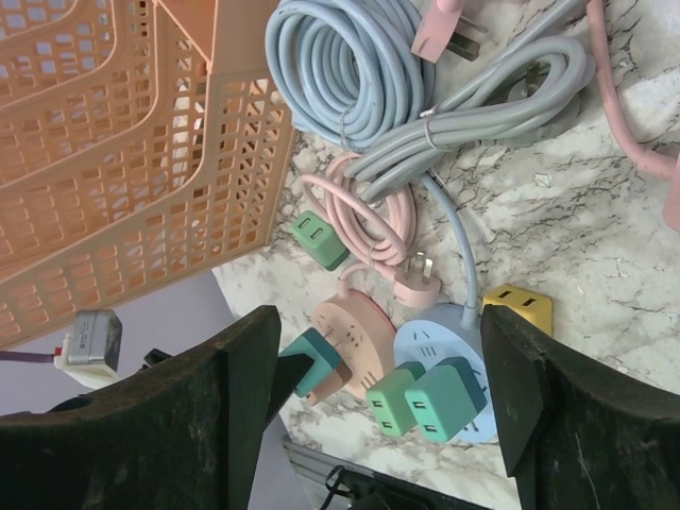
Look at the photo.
[request] Of the left or right border of the picture, which does the green adapter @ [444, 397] sit away from?
[reply] left
[request] If this photo is mirrored horizontally, which side of the teal plug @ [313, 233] will the green adapter be on, left or right?
[reply] left
